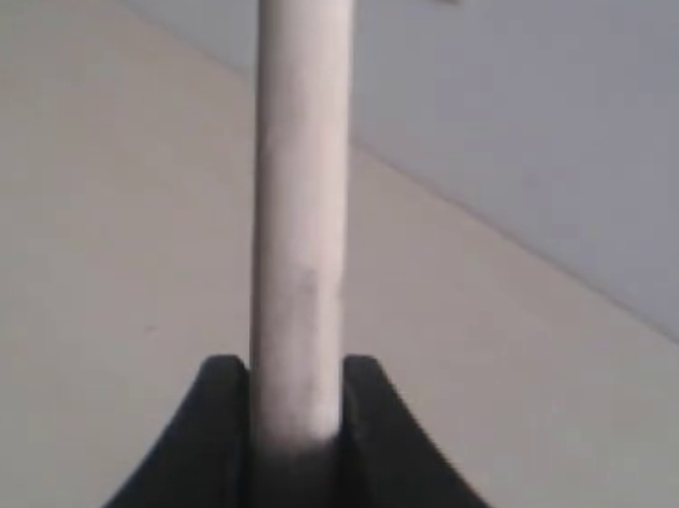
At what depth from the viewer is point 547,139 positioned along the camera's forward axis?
1.713 feet

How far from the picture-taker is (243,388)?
10.6 cm

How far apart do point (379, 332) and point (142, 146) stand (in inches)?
7.14

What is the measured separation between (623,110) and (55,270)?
0.309m

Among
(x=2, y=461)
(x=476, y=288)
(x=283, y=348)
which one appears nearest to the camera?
(x=283, y=348)

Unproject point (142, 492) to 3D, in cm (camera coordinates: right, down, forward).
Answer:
(-1.8, 2.2, 8.5)

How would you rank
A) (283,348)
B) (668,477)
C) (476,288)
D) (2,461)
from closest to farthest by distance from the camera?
(283,348) → (2,461) → (668,477) → (476,288)

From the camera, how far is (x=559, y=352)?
0.505 m

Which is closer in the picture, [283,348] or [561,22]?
[283,348]

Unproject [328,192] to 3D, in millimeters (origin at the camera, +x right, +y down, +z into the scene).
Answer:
(-1, -6, 91)

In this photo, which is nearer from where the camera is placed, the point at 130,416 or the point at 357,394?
the point at 357,394

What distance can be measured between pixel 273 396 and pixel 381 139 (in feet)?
1.632

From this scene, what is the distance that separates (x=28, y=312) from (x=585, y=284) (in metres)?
0.325

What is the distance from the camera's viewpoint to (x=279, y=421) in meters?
0.094

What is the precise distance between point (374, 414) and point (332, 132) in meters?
0.032

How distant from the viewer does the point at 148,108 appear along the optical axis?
55.8 centimetres

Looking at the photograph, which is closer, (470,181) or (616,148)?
(616,148)

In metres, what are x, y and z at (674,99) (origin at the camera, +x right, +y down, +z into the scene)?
(0.173, -0.081, 0.474)

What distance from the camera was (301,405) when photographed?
9.4 cm

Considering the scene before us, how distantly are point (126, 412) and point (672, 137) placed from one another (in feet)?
1.024

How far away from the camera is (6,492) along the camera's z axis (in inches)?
13.68

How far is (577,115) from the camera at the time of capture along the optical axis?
506 mm

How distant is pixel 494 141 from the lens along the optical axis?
1.772 feet
